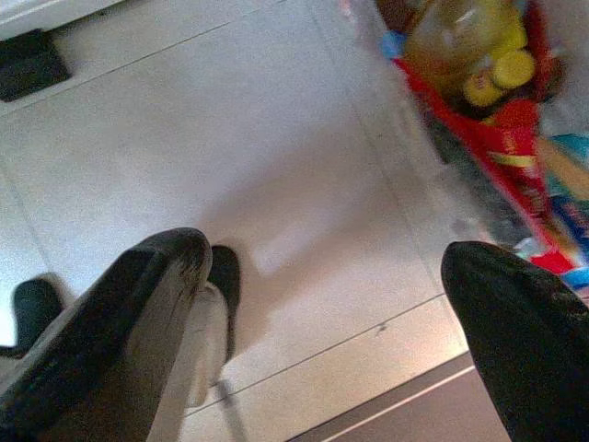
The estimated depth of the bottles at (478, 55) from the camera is 401 millimeters.
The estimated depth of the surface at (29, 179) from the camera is 626 millimeters.
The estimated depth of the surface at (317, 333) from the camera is 662 millimeters.
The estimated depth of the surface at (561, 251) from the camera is 367 millimeters.
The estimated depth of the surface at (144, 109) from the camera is 631 millimeters.
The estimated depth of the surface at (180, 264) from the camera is 81 millimeters.
